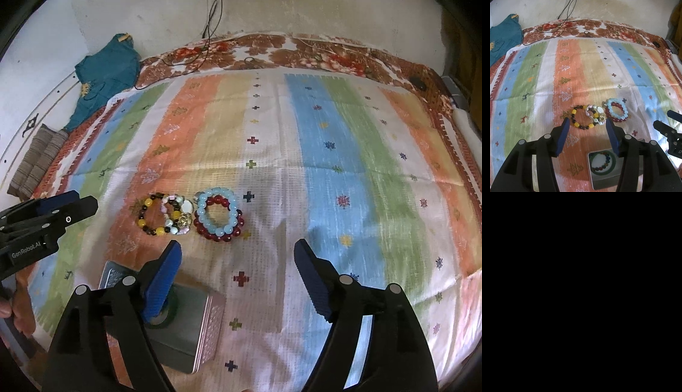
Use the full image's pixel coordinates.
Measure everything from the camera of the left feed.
lens-to-striped cloth @ 347,157 distance: 11.2 inches
true distance the striped cloth @ 347,157 to the teal garment @ 106,79: 39.8 inches
the metal tin @ 193,341 ↔ the surface at 383,275 distance: 9.6 inches
which farther the teal garment @ 106,79 or the metal tin @ 193,341: the teal garment
camera depth of the surface at 383,275: 7.1 inches
farther from camera (the surface at 262,152 vs the surface at 84,172): the surface at 84,172
the surface at 368,135 camera distance: 12.2 inches
the surface at 160,185 or the surface at 277,296 in front: the surface at 277,296
